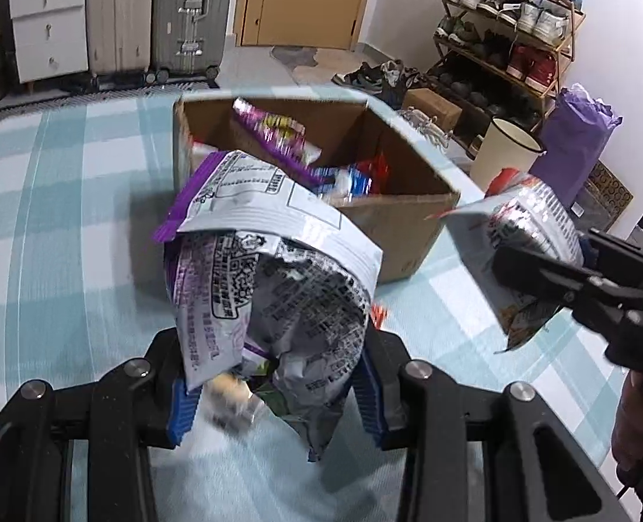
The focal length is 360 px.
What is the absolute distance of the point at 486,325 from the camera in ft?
1.078

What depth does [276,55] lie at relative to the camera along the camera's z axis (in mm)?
1905

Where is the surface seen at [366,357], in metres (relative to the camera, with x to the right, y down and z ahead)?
(0.013, 0.026, 0.095)

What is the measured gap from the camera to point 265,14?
1.828 meters

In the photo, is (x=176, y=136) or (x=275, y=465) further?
(x=176, y=136)

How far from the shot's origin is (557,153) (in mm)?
1172

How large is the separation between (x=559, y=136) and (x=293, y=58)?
62.06 inches

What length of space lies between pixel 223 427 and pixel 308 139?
0.951 feet

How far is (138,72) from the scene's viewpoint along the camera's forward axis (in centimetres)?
131.9

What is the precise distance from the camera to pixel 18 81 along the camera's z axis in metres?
1.076

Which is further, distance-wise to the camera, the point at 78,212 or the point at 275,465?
the point at 78,212

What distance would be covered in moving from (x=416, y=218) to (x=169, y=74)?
160.1 cm

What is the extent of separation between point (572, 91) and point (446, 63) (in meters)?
0.743

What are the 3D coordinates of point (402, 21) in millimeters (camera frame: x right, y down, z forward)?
(589, -1545, 1951)

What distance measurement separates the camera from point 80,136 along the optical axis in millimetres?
365

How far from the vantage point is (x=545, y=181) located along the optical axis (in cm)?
126.0

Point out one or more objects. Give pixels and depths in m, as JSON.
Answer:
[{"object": "crumpled purple-and-silver snack bag", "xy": [271, 274], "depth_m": 0.086}]

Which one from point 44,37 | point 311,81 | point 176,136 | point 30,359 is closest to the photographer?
point 30,359
